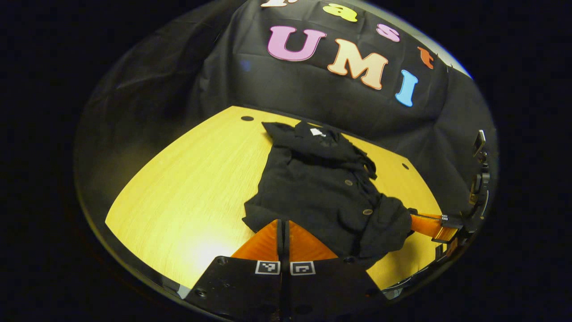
Query: Judging from the image, how far is the surface at <285, 118> from the surface at <234, 195>?
Result: 0.442 meters
Query: Range to the surface at <246, 215>?
Result: 0.181 meters
Query: Is the surface at <252, 59> out past 0.4 meters from the camera? Yes or no?
Result: Yes
Query: How much distance separates the camera from the surface at <234, 195>?
Result: 0.215 meters
Query: Can you measure the surface at <246, 215> to the surface at <241, 213>?
Result: 0.014 meters
Query: How far into the scene is the surface at <314, 207>, counting from the camera?
Result: 0.223 meters
